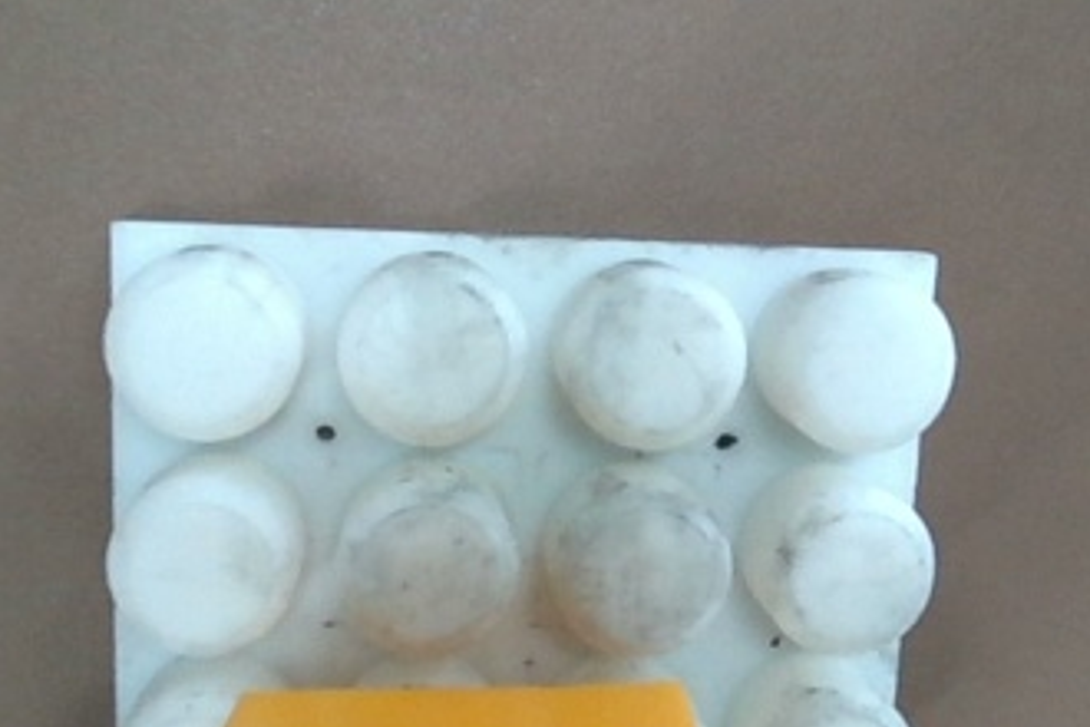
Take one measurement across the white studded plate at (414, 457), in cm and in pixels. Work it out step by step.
Actual size ≈ 12.1 cm
Opposite edges: (107, 558), (925, 593)
Size in the image = √((925 - 107)² + (593 - 558)²) = 819 px
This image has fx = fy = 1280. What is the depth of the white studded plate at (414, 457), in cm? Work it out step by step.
Depth = focal length × actual size / size in the image = 1280 × 12.1 / 819 = 18.9 cm
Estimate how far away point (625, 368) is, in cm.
18.1
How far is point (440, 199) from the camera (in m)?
0.200
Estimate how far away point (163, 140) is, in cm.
19.4
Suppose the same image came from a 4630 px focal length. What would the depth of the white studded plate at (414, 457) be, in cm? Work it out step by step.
Depth = focal length × actual size / size in the image = 4630 × 12.1 / 819 = 68.4 cm
